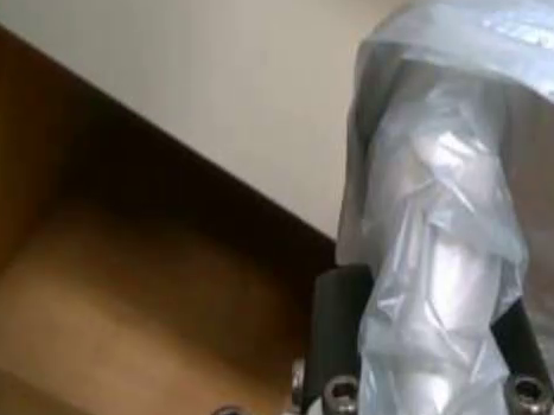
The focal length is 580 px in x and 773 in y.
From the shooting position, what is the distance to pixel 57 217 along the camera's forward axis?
543 mm

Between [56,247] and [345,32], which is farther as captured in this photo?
[56,247]

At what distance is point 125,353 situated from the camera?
494mm

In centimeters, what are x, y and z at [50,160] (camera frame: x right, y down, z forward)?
(-18.4, -2.8, 50.3)

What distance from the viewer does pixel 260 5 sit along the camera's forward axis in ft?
0.915

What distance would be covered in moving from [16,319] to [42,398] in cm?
5.2

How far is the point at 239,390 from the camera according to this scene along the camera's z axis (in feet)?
1.700

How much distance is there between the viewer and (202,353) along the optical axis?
20.61 inches

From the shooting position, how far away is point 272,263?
624 mm

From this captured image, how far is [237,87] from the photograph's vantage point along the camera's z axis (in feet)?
0.985

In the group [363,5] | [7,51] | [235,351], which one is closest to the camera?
[363,5]

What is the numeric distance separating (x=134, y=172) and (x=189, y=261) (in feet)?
0.313

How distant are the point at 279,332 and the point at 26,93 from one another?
10.99 inches

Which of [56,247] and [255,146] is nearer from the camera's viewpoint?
[255,146]

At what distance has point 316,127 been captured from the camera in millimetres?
300

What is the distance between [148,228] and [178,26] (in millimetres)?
308

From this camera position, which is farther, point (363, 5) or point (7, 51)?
point (7, 51)

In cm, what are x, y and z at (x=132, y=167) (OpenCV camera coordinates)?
(-14.5, -3.0, 61.7)

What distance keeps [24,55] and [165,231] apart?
0.231m

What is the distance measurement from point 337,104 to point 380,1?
0.149 feet

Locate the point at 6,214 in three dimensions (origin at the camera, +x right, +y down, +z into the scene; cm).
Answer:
(-19.8, 0.4, 45.4)

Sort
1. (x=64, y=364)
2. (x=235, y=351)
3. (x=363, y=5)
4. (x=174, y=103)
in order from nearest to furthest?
1. (x=363, y=5)
2. (x=174, y=103)
3. (x=64, y=364)
4. (x=235, y=351)

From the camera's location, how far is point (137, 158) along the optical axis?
628 millimetres
